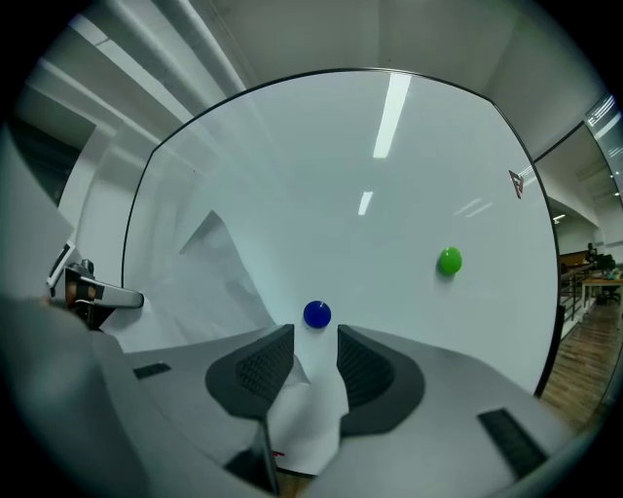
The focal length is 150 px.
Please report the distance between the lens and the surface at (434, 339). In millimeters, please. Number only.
124
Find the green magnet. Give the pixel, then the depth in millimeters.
(449, 260), 130 mm
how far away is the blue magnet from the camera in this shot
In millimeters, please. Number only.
150
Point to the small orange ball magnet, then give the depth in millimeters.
no small orange ball magnet in view
